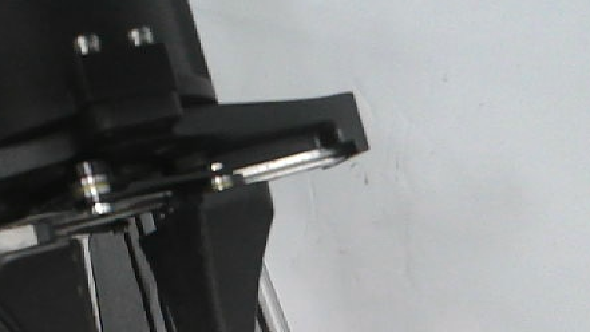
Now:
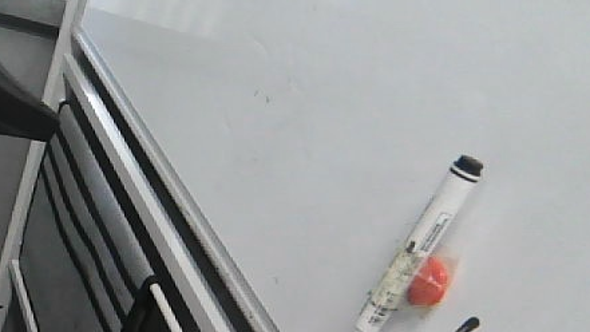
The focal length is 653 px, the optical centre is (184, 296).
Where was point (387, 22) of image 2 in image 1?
[550, 146]
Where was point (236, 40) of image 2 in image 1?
[335, 86]
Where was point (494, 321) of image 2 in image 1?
out of view
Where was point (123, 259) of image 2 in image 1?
hidden
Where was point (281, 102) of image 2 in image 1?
[384, 195]
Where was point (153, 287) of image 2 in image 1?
out of view
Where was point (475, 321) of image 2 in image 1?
out of view
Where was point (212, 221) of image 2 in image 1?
[284, 304]
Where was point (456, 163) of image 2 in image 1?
out of view
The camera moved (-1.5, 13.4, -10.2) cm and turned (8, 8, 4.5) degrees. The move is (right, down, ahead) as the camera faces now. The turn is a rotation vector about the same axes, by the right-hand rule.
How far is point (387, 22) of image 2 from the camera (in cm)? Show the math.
In image 1: (550, 146)
Lens distortion: small
With the camera's turn undone = (550, 146) rotated by (-8, -8, -4.5) degrees = (423, 224)
Parallax in y = 224 - 22 = 202 px
Pixels from centre = 224 - 296 = -72 px
Depth = (focal length * move down - pixels from centre * move ahead) / parallax = (653 * 13.4 - (-72) * (-10.2)) / 202 = (8750.2 - 734.4) / 202 = 8015.8 / 202 = 39.7 cm
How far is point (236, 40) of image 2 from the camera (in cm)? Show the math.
In image 1: (335, 86)
Lens distortion: small
With the camera's turn undone = (335, 86) rotated by (-8, -8, -4.5) degrees = (225, 179)
Parallax in y = 179 - 40 = 139 px
Pixels from centre = 179 - 296 = -117 px
Depth = (focal length * move down - pixels from centre * move ahead) / parallax = (653 * 13.4 - (-117) * (-10.2)) / 139 = (8750.2 - 1193.4) / 139 = 7556.8 / 139 = 54.4 cm
